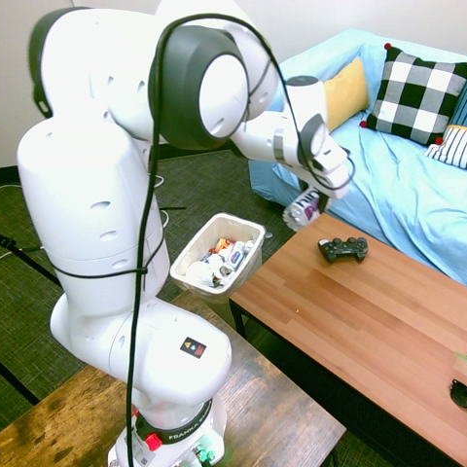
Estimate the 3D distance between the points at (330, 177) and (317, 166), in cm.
3.5
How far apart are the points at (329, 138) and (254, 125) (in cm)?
19.1
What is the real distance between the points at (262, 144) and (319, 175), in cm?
19.1
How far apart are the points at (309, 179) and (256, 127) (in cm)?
22.8
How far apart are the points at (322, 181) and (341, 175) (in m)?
0.054
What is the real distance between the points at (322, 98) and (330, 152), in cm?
11.3
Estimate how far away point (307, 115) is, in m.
0.699
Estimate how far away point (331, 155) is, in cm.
79.9
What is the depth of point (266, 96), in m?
0.492
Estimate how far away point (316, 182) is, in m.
0.876
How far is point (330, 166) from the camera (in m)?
0.789
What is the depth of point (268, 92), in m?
0.490
